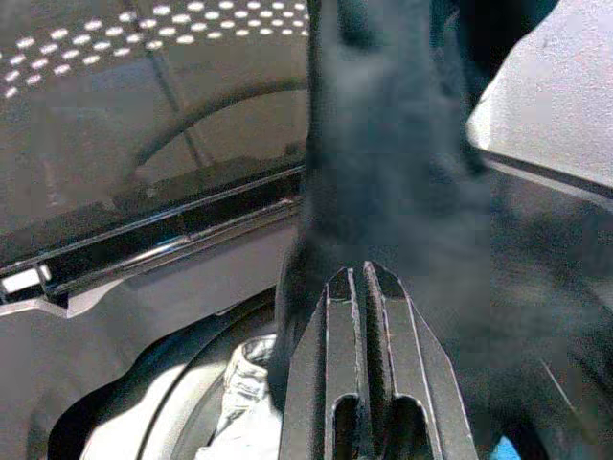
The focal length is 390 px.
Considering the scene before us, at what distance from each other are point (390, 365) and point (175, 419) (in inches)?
12.95

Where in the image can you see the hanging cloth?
[393,145]

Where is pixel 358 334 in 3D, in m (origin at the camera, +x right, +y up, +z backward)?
(0.010, -0.022, -0.080)

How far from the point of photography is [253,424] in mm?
362

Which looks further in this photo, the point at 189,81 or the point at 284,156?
the point at 284,156

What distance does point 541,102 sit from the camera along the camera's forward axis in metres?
0.630

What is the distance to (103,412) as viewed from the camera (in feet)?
1.005

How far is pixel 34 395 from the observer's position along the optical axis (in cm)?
24.0

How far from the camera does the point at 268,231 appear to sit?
33.4cm

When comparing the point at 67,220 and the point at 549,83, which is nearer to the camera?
the point at 67,220

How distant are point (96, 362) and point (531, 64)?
715mm

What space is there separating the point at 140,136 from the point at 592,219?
33.4 cm

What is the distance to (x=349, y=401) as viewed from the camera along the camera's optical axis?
6.8 centimetres

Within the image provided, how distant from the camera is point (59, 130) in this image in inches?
10.17

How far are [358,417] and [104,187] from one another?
0.917 feet

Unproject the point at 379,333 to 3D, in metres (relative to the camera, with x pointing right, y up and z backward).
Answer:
(0.014, -0.021, -0.078)

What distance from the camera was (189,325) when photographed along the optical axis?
0.355 meters

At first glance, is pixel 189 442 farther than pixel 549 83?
No
